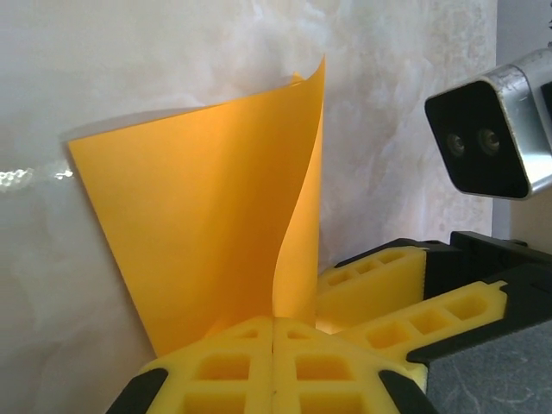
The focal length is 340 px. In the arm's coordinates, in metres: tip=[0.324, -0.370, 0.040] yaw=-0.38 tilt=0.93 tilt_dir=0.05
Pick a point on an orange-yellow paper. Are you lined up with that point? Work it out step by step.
Orange-yellow paper: at (203, 196)
Going straight down, the gripper lands at: (273, 333)
Offset right in the image ≈ -0.008 m
Offset up in the image ≈ 0.038 m
Image right, in the arm's axes = (cos(yaw), sin(yaw)) = (cos(-0.38), sin(-0.38)) = (0.929, -0.371)
Image up, in the arm's axes = (-sin(yaw), cos(yaw)) = (0.371, 0.929)
Move = offset right × image right + offset up × image up = -0.008 × (0.929, -0.371) + 0.038 × (0.371, 0.929) = (0.007, 0.038) m
Target = tip + move = (0.324, -0.370) + (0.007, 0.038) = (0.331, -0.332) m
Distance to move = √(0.007² + 0.038²) = 0.039 m
Lined up (within 0.02 m)? 0.039 ≥ 0.02, so no
